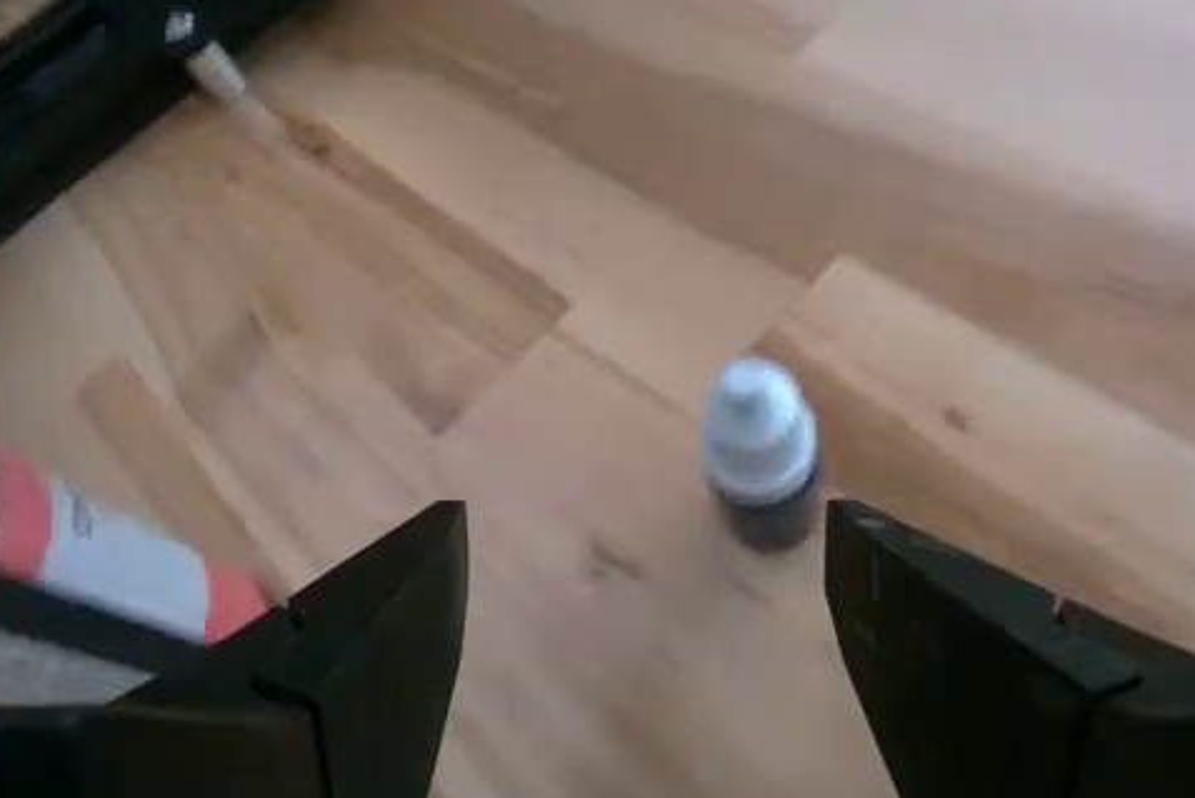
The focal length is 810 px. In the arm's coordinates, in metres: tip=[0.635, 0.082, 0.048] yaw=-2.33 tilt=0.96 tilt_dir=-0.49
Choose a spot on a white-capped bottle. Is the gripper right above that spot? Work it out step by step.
White-capped bottle: at (761, 456)
Going straight down, the gripper lands at: (721, 614)
Gap right in the image ≈ 0.014 m
Gap up in the image ≈ 0.012 m
Image right, in the arm's axes = (cos(yaw), sin(yaw)) = (cos(-2.33), sin(-2.33)) = (-0.688, -0.725)
Image up, in the arm's axes = (-sin(yaw), cos(yaw)) = (0.725, -0.688)
Move = gap right × image right + gap up × image up = 0.014 × (-0.688, -0.725) + 0.012 × (0.725, -0.688) = (-0.001, -0.018) m
New position = tip + move = (0.635, 0.082) + (-0.001, -0.018) = (0.634, 0.064) m
Length of the move = √((-0.001)² + (-0.018)²) = 0.018 m
Lined up (within 0.02 m)? 0.018 < 0.02, so yes
